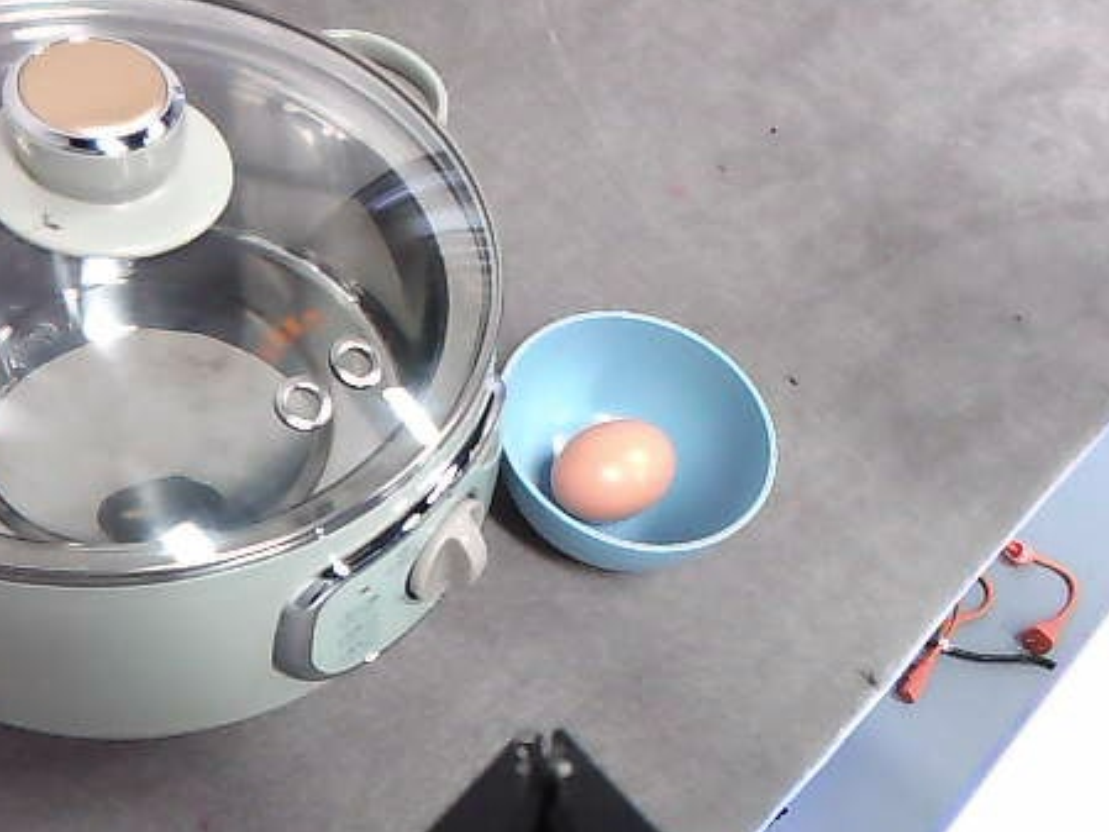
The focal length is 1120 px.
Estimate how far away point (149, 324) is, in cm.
45.3
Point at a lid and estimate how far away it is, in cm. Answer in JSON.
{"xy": [186, 307], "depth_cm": 45.3}
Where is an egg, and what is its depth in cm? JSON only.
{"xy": [613, 467], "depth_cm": 46.6}
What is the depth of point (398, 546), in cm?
34.9
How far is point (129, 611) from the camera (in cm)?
31.1
